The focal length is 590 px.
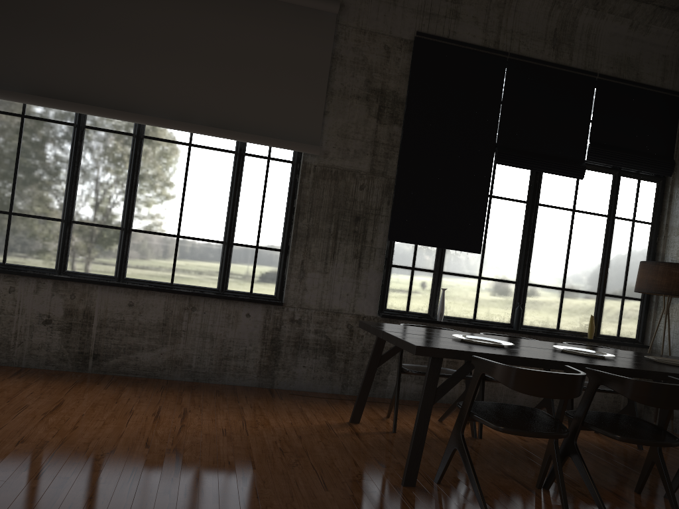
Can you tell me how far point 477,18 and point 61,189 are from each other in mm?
5251

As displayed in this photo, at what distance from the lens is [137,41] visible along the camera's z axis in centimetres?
631

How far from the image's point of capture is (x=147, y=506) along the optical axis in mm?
3305

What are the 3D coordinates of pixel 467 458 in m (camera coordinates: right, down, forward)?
(0.88, 1.27, 4.03)

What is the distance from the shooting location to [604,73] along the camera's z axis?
758 centimetres

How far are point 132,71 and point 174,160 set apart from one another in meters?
1.02

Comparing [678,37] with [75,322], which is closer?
[75,322]

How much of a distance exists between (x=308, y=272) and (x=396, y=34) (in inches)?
118

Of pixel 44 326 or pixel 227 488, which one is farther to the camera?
pixel 44 326

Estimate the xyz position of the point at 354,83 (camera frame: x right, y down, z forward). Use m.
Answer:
(0.17, -2.22, 6.87)

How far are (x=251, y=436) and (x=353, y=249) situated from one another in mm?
2789

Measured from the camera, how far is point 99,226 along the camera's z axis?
641cm

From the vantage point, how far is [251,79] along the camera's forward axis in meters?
6.58

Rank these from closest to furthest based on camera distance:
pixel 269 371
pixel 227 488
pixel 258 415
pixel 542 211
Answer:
pixel 227 488, pixel 258 415, pixel 269 371, pixel 542 211

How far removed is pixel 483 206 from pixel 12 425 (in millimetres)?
5496

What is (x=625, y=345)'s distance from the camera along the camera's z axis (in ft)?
25.4

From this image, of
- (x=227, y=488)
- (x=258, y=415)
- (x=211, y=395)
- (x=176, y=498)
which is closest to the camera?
(x=176, y=498)

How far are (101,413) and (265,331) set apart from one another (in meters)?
2.20

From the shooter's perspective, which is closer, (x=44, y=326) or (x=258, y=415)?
(x=258, y=415)

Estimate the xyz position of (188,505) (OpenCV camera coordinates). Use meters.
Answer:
(-0.87, 1.34, 3.38)

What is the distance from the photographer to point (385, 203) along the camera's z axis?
700 cm

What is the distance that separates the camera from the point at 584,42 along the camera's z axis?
7502 mm

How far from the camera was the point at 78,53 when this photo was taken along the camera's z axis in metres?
6.18
